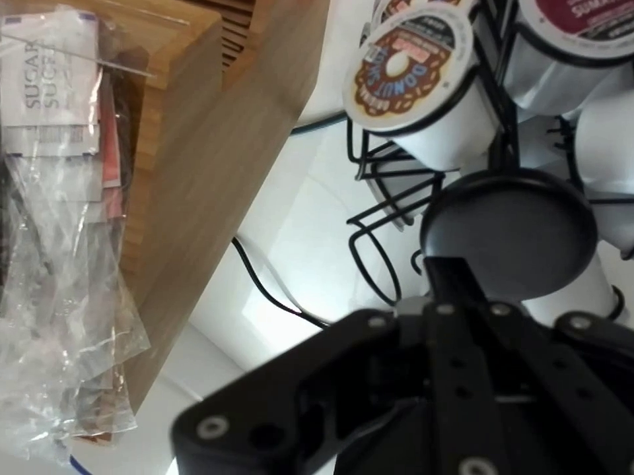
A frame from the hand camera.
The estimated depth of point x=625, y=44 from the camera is 15.8 cm.
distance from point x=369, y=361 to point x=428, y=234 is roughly 9.2 cm
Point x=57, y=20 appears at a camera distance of 23.4 cm.
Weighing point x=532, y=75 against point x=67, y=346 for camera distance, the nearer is point x=532, y=75.
